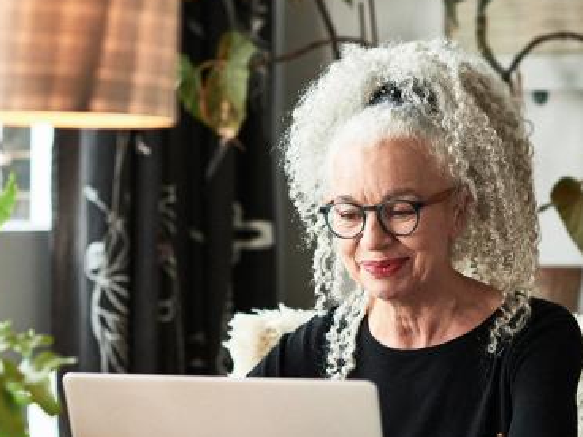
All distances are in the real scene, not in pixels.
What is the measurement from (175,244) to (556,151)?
2.99ft

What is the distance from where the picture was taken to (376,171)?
5.86ft

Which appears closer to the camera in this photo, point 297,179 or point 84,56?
point 84,56

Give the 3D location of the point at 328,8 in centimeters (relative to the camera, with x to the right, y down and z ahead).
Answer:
(9, -51, 358)

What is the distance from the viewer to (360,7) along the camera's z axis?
10.9ft

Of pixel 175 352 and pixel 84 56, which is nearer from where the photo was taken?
pixel 84 56

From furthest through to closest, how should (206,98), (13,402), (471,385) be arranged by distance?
(206,98) → (471,385) → (13,402)

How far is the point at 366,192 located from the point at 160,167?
128 centimetres

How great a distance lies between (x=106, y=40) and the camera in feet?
4.79

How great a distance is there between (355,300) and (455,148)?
0.32 m

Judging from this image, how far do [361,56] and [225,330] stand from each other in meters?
1.43

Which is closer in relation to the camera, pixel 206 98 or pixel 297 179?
pixel 297 179

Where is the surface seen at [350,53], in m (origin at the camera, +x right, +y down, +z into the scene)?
(0.08, -0.22, 1.95)

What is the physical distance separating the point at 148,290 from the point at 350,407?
64.4 inches

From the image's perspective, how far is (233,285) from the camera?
3.41 m

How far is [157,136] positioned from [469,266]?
4.03 feet

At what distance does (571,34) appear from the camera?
315cm

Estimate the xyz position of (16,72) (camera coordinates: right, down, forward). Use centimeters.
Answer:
(-27, -14, 143)

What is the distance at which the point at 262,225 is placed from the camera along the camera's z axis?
340cm

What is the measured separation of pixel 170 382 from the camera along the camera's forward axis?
4.53ft

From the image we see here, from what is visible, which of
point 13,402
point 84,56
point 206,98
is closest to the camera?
point 13,402

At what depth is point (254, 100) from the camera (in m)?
3.35

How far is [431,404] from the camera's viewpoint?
184 cm
